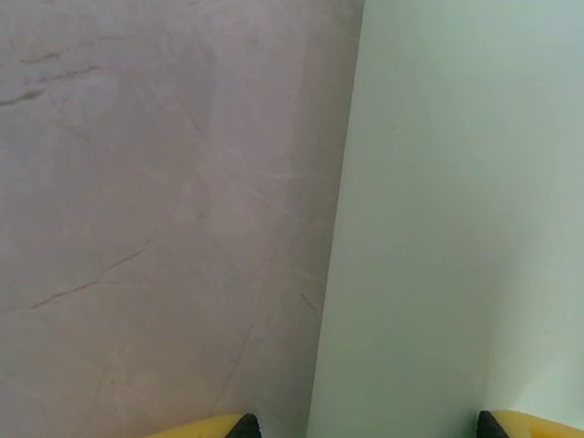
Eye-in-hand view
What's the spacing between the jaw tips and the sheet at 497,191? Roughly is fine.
About 5 cm straight-line.

